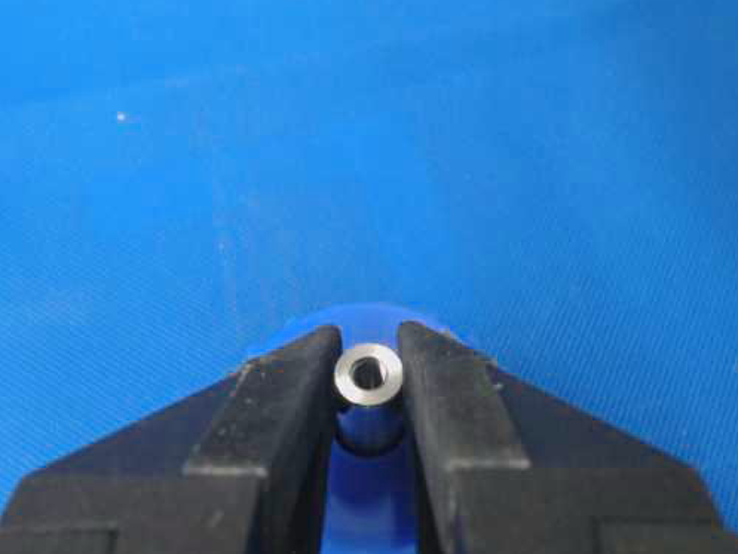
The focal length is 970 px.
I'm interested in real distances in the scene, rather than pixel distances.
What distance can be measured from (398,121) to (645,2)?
0.075 m

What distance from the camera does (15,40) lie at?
260mm

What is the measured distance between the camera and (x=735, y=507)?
0.195 m

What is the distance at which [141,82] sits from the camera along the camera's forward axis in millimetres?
251

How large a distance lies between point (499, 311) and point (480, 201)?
0.096ft

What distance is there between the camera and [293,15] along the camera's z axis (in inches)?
10.20

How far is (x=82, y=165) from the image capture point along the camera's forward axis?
239 mm

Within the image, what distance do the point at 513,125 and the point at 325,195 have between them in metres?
0.050

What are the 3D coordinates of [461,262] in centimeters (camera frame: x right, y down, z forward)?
(2.1, -0.3, 22.3)

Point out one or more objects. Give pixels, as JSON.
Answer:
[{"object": "small gear", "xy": [369, 375]}]

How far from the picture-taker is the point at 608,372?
20.9cm

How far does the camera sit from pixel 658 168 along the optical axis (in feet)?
0.765

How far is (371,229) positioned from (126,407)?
0.226ft

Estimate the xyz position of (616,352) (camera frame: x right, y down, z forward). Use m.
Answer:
(0.055, 0.017, 0.212)

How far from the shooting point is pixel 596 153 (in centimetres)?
23.6
